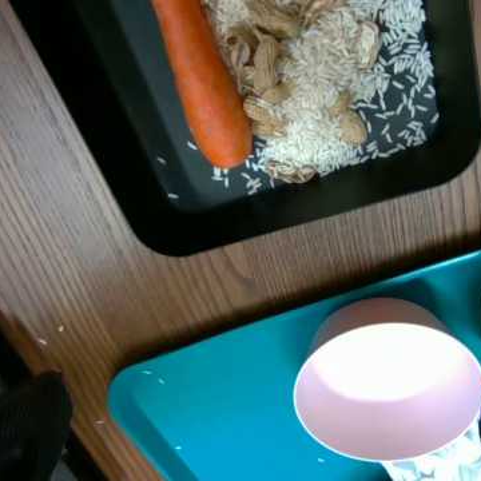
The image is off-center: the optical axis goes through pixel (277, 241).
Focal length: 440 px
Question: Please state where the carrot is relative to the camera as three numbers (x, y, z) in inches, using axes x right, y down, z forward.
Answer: (-1.3, -2.7, 8.5)

